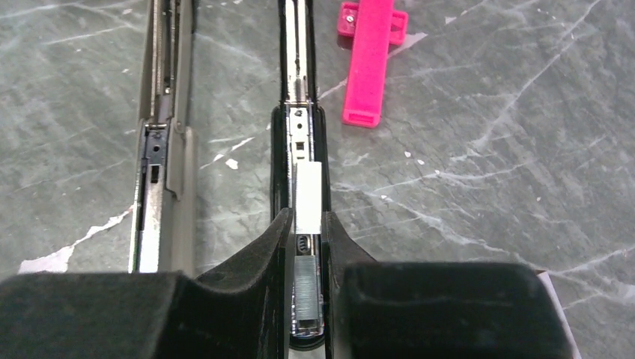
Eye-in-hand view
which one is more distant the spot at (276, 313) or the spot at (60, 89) The spot at (60, 89).
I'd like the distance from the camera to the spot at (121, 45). Approx. 235 mm.
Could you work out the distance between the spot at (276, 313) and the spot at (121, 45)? Approx. 243 mm.
